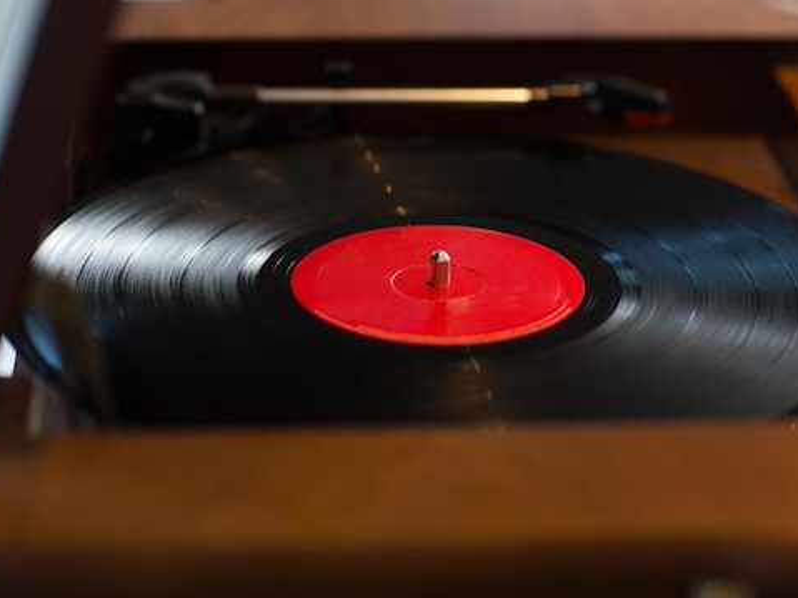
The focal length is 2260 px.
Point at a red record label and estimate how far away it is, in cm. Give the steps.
Location: (417, 295)
Edges: (290, 282), (583, 289)
Apparent span = √((583 - 290)² + (289 - 282)²) = 293 px
Real span ≈ 10.2 cm
Depth = focal length × real span / apparent span = 2260 × 10.2 / 293 = 78.7 cm
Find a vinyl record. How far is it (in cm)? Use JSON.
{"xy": [500, 323], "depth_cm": 76.3}
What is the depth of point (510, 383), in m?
0.713
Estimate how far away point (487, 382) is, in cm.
71.2
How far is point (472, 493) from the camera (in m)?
0.635
